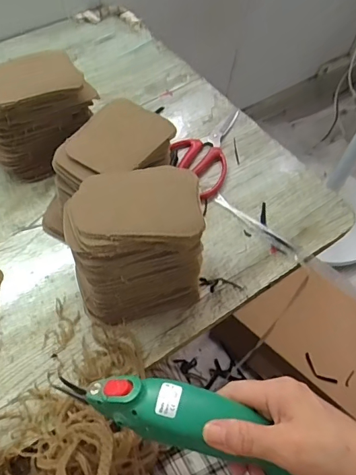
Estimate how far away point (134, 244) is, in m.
0.398
